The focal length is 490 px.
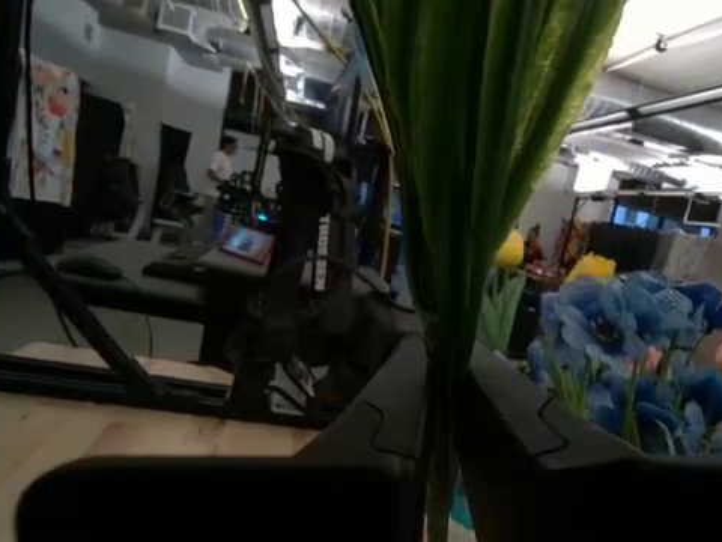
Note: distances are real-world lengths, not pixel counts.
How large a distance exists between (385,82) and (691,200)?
576.0 cm

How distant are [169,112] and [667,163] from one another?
16.472 feet

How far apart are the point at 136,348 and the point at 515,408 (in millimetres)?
1030

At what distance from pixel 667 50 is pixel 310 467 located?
482.2 cm

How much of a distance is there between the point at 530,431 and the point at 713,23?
450.6cm

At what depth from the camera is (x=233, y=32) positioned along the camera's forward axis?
16.197 ft

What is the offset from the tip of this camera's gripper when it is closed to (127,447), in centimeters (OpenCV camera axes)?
(-28.7, 18.6, 47.2)

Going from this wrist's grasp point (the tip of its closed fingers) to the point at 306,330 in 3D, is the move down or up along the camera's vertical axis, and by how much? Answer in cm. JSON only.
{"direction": "down", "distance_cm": 5.0}

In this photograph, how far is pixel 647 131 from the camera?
4622 millimetres

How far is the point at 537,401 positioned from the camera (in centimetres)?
7.2

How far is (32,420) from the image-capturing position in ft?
1.962

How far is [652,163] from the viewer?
4.801m

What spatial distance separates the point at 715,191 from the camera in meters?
4.632

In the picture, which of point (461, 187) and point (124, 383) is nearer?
point (461, 187)

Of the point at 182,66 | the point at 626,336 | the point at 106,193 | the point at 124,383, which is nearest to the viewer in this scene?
the point at 626,336

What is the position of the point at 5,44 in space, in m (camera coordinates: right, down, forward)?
(-0.408, -0.261, 0.589)

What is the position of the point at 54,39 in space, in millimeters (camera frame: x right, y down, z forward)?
(-2732, -2068, 4544)

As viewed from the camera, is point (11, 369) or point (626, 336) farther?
point (11, 369)

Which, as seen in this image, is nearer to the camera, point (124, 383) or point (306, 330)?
point (306, 330)

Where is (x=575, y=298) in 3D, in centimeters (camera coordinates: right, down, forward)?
(7.7, 1.0, 17.0)

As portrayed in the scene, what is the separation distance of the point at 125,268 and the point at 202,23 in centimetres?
454.4

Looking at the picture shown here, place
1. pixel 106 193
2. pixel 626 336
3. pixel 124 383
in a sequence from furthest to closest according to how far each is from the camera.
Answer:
pixel 106 193
pixel 124 383
pixel 626 336

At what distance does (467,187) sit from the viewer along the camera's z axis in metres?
0.079

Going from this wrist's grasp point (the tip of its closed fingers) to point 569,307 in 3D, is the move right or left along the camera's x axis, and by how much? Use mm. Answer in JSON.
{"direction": "right", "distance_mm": 53}

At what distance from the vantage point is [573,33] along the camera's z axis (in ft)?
0.251

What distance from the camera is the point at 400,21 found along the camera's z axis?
0.077 m

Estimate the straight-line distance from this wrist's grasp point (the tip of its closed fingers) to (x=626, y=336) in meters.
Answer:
0.077
